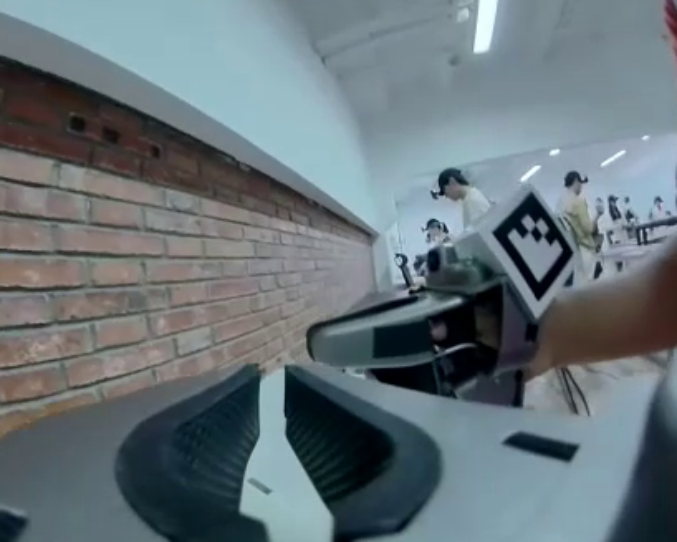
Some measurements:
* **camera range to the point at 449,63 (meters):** 2.269
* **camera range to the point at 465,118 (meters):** 2.927
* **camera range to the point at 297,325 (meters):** 1.090
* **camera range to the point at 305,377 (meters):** 0.098
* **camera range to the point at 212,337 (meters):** 0.598
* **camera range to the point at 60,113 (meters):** 0.221
